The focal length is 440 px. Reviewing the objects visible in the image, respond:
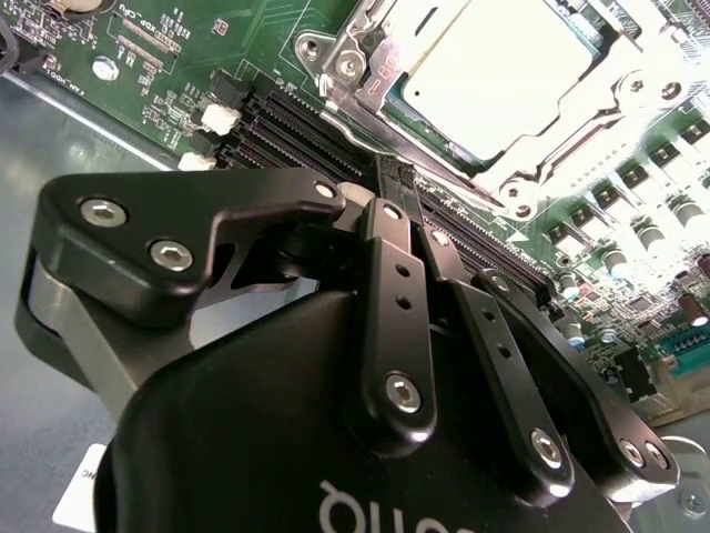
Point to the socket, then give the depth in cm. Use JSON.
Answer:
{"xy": [357, 57], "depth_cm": 13.1}

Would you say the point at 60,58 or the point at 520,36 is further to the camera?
the point at 60,58

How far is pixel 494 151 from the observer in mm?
146

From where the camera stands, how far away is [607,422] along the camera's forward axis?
0.304 feet

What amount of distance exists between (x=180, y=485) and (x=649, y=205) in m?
0.17

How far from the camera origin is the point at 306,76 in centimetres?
14.2

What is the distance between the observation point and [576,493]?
0.08m

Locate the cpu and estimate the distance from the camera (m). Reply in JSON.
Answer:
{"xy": [500, 77], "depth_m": 0.129}

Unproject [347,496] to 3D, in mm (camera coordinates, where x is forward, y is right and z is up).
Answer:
(60, -1, -32)

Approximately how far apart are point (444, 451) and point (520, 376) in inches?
0.99

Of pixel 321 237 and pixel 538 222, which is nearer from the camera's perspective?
pixel 321 237

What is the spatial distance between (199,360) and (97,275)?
0.83 inches

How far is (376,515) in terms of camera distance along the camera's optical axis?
0.194ft

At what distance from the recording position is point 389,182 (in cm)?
14.5

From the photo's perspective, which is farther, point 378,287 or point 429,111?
point 429,111

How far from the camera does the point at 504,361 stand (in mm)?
90

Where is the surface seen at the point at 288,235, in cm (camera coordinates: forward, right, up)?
(11.0, -1.6, 0.7)

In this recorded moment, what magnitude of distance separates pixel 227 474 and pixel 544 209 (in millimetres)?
149

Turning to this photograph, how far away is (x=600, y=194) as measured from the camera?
15.9cm
